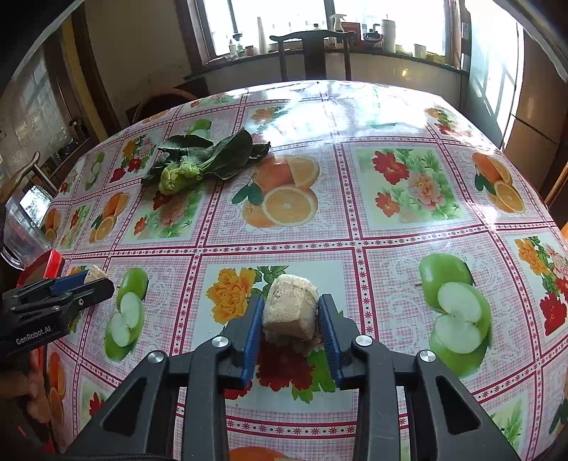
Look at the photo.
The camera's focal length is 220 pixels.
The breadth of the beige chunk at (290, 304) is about 2.7 centimeters.
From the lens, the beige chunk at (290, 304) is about 10.6 centimeters away.
